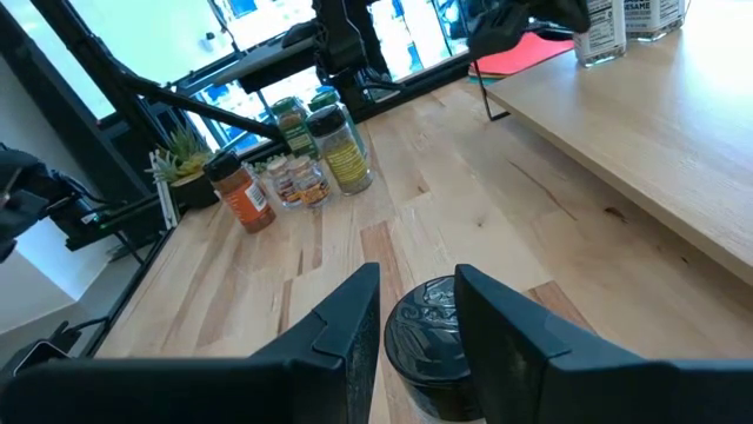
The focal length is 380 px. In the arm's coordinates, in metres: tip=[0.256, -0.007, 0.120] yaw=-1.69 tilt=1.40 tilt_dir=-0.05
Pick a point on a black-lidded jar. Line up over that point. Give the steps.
Black-lidded jar: pixel (421, 331)
Spot straight below the gripper: (444, 334)
Gap right in the image ≈ -0.008 m
Gap up in the image ≈ 0.004 m
Image right, in the arm's axes = (cos(yaw), sin(yaw)) = (cos(-1.69), sin(-1.69)) = (-0.119, -0.993)
Image up, in the arm's axes = (-sin(yaw), cos(yaw)) = (0.993, -0.119)
Move = gap right × image right + gap up × image up = -0.008 × (-0.119, -0.993) + 0.004 × (0.993, -0.119) = (0.005, 0.007) m
Target = tip + move = (0.256, -0.007) + (0.005, 0.007) = (0.261, 0.000) m
Length of the move = √(0.005² + 0.007²) = 0.009 m
Lined up before moving (within 0.02 m)? 0.009 < 0.02, so yes
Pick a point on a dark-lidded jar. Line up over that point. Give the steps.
Dark-lidded jar: pixel (239, 190)
Spot straight below the gripper: (444, 334)
Gap right in the image ≈ -0.230 m
Gap up in the image ≈ 0.336 m
Image right, in the arm's axes = (cos(yaw), sin(yaw)) = (cos(-1.69), sin(-1.69)) = (-0.119, -0.993)
Image up, in the arm's axes = (-sin(yaw), cos(yaw)) = (0.993, -0.119)
Move = gap right × image right + gap up × image up = -0.230 × (-0.119, -0.993) + 0.336 × (0.993, -0.119) = (0.361, 0.188) m
Target = tip + move = (0.256, -0.007) + (0.361, 0.188) = (0.617, 0.181) m
Length of the move = √(0.361² + 0.188²) = 0.407 m
Lined up before moving (within 0.02 m)? 0.407 ≥ 0.02, so no
